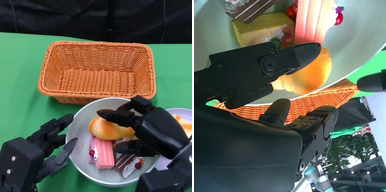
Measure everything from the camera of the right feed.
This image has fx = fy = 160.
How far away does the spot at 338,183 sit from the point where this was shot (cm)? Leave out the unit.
525.4
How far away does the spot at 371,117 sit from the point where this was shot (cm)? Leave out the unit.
109.1
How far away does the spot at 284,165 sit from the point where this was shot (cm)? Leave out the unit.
7.2
